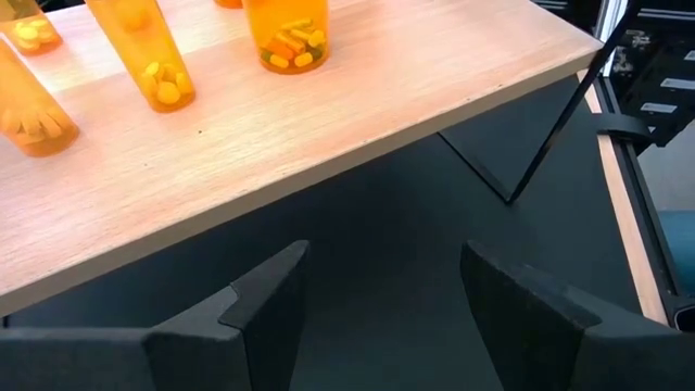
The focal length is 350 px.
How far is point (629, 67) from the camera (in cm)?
51.5
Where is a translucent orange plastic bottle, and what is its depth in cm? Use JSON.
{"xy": [128, 17], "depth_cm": 13.2}
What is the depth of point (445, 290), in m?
0.267
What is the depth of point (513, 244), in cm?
28.7
